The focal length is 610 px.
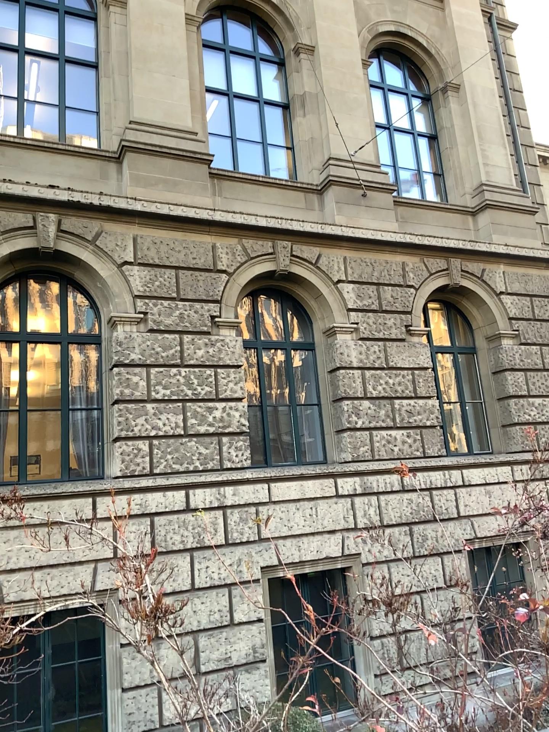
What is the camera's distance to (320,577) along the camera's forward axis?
295 cm

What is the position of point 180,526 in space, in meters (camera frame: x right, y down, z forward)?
(-0.31, 0.56, 2.03)

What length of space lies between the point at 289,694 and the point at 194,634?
1.18 feet

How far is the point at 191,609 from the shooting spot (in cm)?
199

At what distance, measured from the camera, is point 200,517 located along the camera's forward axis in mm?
2084

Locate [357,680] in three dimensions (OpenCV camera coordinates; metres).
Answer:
(0.26, 1.00, 1.88)

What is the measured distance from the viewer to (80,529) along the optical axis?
1.94 m

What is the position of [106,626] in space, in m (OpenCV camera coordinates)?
(-0.52, 0.84, 1.90)

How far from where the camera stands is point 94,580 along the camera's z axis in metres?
1.93

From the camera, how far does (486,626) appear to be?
2.40m

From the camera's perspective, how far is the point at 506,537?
9.41 feet

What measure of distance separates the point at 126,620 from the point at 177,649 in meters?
0.38

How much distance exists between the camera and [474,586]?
2605 mm

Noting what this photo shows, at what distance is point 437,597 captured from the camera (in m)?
2.55
